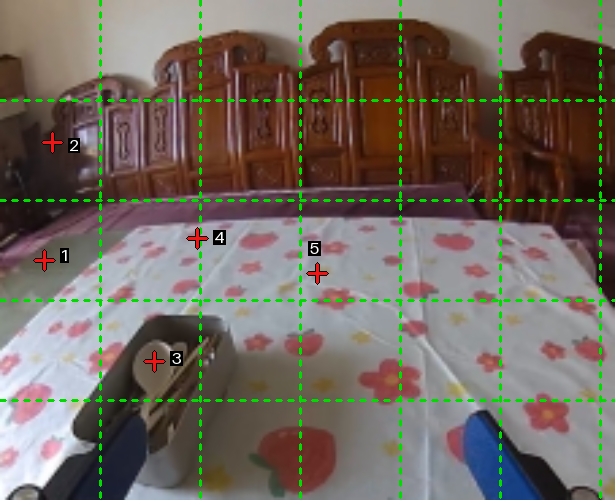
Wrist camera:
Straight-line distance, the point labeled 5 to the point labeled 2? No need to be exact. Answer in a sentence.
The real-world distance between the point labeled 5 and the point labeled 2 is approximately 1.91 metres.

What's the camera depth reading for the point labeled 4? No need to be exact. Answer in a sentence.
The camera sees the point labeled 4 at a depth of 0.84 metres.

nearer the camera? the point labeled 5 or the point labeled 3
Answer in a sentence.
Measured from the camera, the closer of the point labeled 5 and the point labeled 3 is the point labeled 3.

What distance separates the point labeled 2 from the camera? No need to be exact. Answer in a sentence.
Along the camera's viewing axis, the point labeled 2 is 1.76 metres out.

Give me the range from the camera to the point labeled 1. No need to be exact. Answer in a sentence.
From the viewpoint of this photo, the point labeled 1 is 0.88 metres away.

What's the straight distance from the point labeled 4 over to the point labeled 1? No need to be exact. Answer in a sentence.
A straight line from the point labeled 4 to the point labeled 1 would be 0.46 metres long.

